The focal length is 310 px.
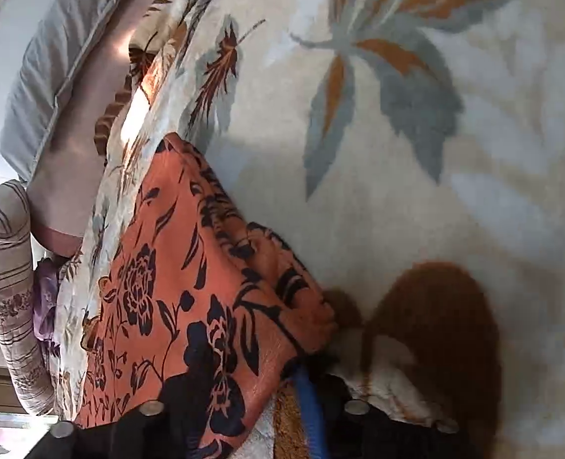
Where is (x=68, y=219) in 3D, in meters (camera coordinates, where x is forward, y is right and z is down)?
(0.579, -0.488, -0.038)

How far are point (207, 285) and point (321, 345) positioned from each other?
6.4cm

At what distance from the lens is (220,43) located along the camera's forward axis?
10.73 inches

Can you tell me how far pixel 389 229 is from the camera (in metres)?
0.108

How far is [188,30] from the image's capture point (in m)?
0.365

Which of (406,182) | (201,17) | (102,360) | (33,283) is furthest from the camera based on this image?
(33,283)

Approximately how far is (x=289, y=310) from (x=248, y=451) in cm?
8.8

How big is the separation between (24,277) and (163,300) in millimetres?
629

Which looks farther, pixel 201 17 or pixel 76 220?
pixel 76 220

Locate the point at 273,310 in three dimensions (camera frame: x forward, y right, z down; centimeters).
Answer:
(10.6, -0.3, 2.9)

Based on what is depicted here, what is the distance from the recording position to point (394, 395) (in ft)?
0.291

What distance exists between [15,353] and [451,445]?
0.912 metres

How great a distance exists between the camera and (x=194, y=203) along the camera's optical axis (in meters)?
0.176

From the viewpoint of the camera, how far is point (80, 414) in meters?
0.360

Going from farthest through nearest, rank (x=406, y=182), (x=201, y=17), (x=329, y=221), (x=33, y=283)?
(x=33, y=283), (x=201, y=17), (x=329, y=221), (x=406, y=182)

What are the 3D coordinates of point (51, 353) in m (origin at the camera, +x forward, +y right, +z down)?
(0.650, -0.675, 0.346)

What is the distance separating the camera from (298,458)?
0.350 feet

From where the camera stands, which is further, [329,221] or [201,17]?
[201,17]

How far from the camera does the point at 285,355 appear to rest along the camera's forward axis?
0.096 m

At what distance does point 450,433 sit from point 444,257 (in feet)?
0.181

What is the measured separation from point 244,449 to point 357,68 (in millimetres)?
203

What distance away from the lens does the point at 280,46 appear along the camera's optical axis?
0.193m

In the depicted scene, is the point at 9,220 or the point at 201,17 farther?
the point at 9,220
